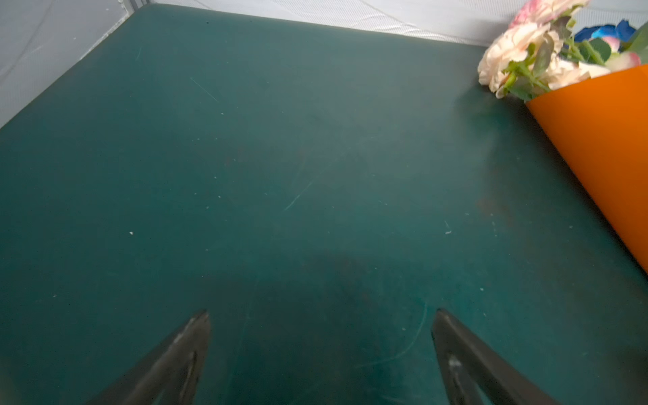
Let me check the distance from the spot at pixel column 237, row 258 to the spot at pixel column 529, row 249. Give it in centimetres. 21.1
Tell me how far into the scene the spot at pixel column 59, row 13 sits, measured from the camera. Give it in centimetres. 24.8
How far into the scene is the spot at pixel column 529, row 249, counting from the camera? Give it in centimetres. 17.0
